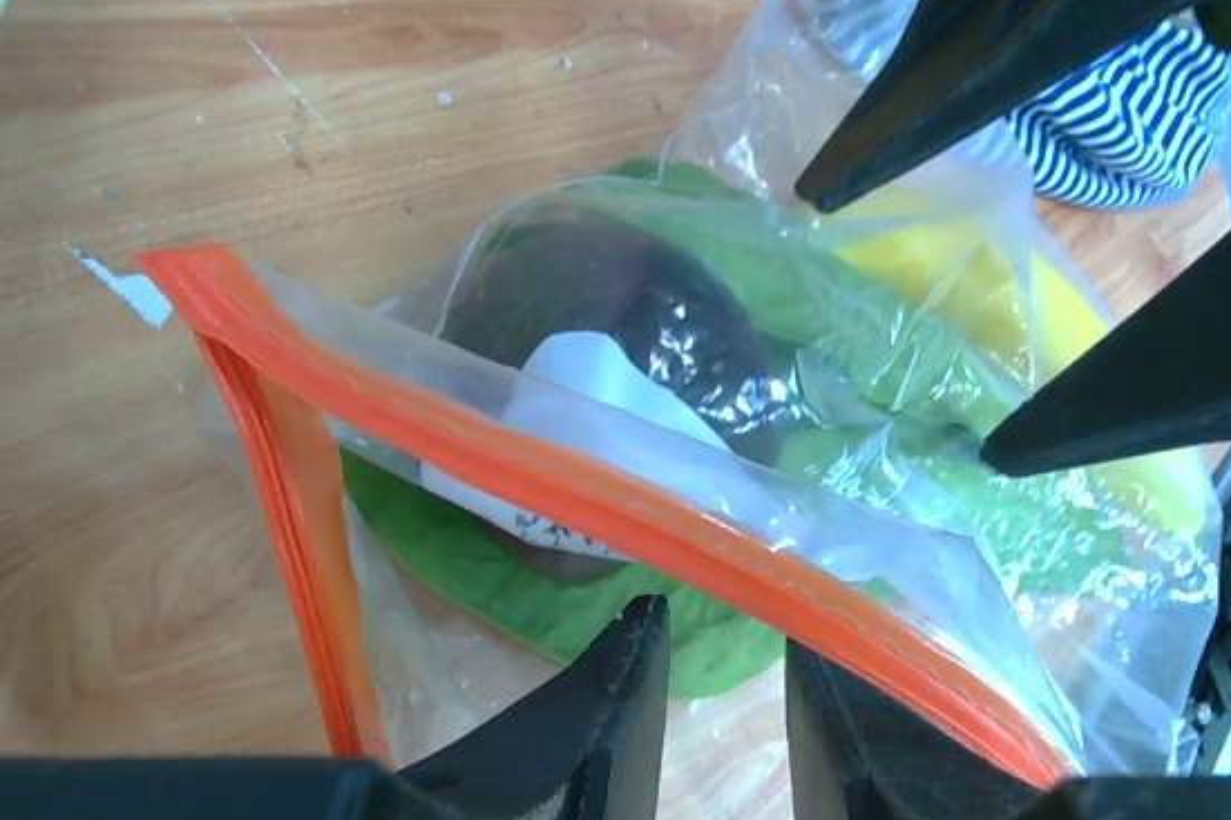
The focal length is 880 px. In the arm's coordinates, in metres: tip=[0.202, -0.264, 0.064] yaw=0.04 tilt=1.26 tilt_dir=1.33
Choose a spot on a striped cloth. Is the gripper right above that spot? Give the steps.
Striped cloth: at (1124, 135)
Going straight down, the gripper lands at: (556, 652)
Gap right in the picture ≈ 0.233 m
Gap up in the picture ≈ 0.243 m
Picture right, in the arm's axes = (cos(yaw), sin(yaw)) = (cos(0.04), sin(0.04)) = (0.999, 0.040)
Picture up, in the arm's axes = (-sin(yaw), cos(yaw)) = (-0.040, 0.999)
Move = gap right × picture right + gap up × picture up = 0.233 × (0.999, 0.040) + 0.243 × (-0.040, 0.999) = (0.223, 0.252) m
New position = tip + move = (0.202, -0.264) + (0.223, 0.252) = (0.425, -0.012) m
Distance to move = √(0.223² + 0.252²) = 0.337 m
Lined up (within 0.02 m)? 0.337 ≥ 0.02, so no
